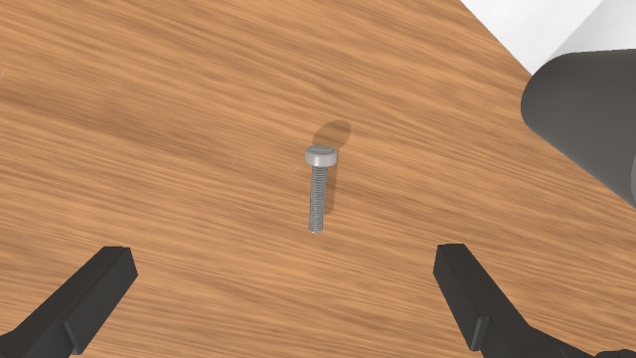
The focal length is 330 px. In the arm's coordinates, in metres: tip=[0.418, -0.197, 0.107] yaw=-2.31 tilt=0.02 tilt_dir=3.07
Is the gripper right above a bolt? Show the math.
Bolt: at (318, 182)
Spot straight below the gripper: (298, 143)
Error right in the image ≈ 0.012 m
Error up in the image ≈ -0.021 m
Image right, in the arm's axes = (cos(yaw), sin(yaw)) = (cos(-2.31), sin(-2.31)) = (-0.674, -0.739)
Image up, in the arm's axes = (-sin(yaw), cos(yaw)) = (0.739, -0.674)
Move = error right * image right + error up * image up = 0.012 * (-0.674, -0.739) + (-0.021) * (0.739, -0.674) = (-0.024, 0.005) m
Target = tip + move = (0.418, -0.197) + (-0.024, 0.005) = (0.394, -0.192) m
Length of the move = sqrt((-0.024)^2 + 0.005^2) = 0.025 m
Lined up (within 0.02 m)? 0.025 >= 0.02, so no
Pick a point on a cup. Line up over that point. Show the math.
Cup: at (588, 113)
Spot straight below the gripper: (298, 143)
Error right in the image ≈ 0.126 m
Error up in the image ≈ 0.032 m
Image right, in the arm's axes = (cos(yaw), sin(yaw)) = (cos(-2.31), sin(-2.31)) = (-0.674, -0.739)
Image up, in the arm's axes = (-sin(yaw), cos(yaw)) = (0.739, -0.674)
Move = error right * image right + error up * image up = 0.126 * (-0.674, -0.739) + 0.032 * (0.739, -0.674) = (-0.061, -0.115) m
Target = tip + move = (0.418, -0.197) + (-0.061, -0.115) = (0.357, -0.312) m
Length of the move = sqrt((-0.061)^2 + (-0.115)^2) = 0.130 m
Already lined up (within 0.02 m)? 0.130 >= 0.02, so no
